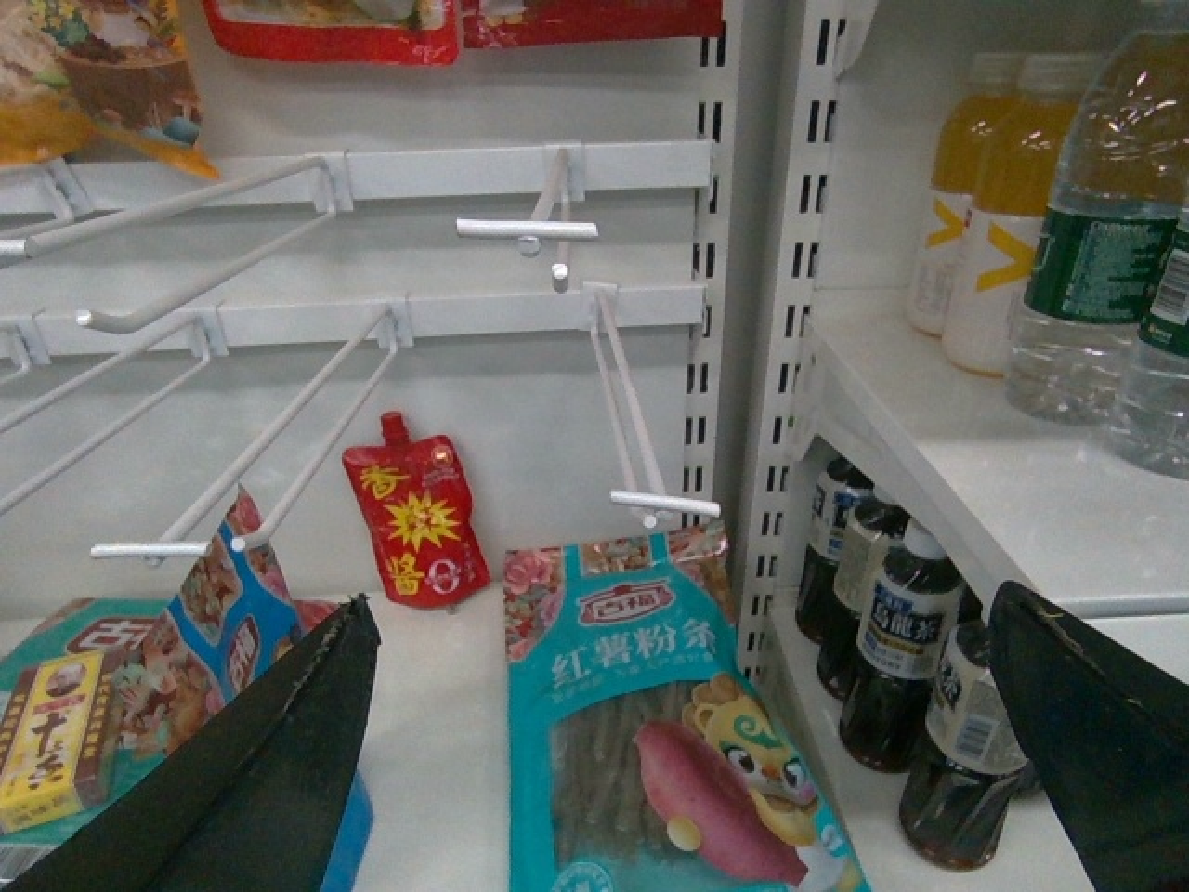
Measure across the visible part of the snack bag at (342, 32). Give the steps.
Real span ≈ 13.9 cm
Edge pixels: (212, 32), (456, 32)
Span in pixels = 456 − 212 = 244 px
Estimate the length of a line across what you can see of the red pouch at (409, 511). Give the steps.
Real span ≈ 9.0 cm
Edge pixels: (369, 525), (470, 492)
Span in pixels = √((470 − 369)² + (525 − 492)²) = 106 px
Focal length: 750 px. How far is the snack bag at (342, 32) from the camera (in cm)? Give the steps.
Depth = focal length × real span / span in pixels = 750 × 13.9 / 244 = 42.7 cm
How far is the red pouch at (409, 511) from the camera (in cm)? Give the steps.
Depth = focal length × real span / span in pixels = 750 × 9.0 / 106 = 63.7 cm
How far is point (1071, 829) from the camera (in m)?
0.087
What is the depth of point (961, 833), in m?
0.479
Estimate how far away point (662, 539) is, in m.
0.665
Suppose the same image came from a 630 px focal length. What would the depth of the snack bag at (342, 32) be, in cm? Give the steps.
Depth = focal length × real span / span in pixels = 630 × 13.9 / 244 = 35.9 cm
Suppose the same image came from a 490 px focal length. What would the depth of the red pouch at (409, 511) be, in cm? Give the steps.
Depth = focal length × real span / span in pixels = 490 × 9.0 / 106 = 41.6 cm
